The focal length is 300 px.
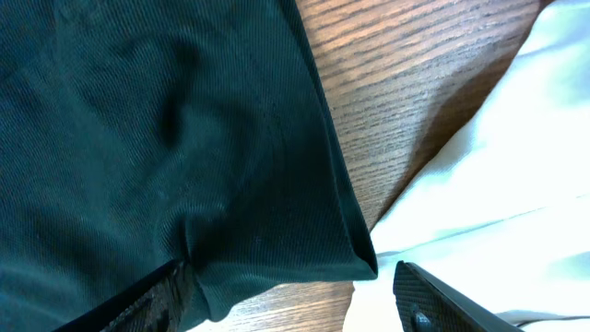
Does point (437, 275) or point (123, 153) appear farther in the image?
point (437, 275)

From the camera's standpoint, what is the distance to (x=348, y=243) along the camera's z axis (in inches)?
4.41

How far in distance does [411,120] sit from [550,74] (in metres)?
0.045

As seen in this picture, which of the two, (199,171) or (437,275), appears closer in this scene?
(199,171)

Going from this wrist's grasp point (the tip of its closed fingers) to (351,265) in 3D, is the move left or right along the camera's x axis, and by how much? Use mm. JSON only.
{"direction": "right", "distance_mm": 23}

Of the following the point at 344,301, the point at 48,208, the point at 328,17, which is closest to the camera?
the point at 328,17

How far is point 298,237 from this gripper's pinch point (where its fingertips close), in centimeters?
1.9

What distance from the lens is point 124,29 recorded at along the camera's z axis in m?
0.097

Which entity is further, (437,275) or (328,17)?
(437,275)

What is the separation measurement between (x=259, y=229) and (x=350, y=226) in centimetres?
3.7

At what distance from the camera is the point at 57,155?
0.387ft

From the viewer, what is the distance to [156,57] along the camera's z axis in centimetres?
10.1

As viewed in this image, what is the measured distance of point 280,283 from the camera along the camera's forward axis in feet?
0.441

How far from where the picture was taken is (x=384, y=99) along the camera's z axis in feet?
0.370

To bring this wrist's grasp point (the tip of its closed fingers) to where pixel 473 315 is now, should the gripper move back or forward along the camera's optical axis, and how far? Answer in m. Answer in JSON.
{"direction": "back", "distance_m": 0.035}

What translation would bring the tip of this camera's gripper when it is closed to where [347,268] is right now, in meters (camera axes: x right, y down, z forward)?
(0.022, 0.006, 0.024)

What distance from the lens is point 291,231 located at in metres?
0.113

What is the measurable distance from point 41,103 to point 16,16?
1.15 inches

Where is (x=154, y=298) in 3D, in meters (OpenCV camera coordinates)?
(-0.034, 0.033, 0.072)

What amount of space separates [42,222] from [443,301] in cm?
15.6

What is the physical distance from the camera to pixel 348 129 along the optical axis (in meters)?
0.117

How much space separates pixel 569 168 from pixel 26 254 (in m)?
0.222

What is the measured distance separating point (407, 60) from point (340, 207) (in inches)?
2.32

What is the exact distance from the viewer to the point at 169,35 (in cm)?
9.8

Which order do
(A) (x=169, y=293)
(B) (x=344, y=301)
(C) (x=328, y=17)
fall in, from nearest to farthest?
(A) (x=169, y=293) → (C) (x=328, y=17) → (B) (x=344, y=301)

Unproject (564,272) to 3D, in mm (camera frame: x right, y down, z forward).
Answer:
(123, 49, 134)

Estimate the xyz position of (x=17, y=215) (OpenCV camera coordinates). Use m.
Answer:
(-0.118, 0.022, 0.127)
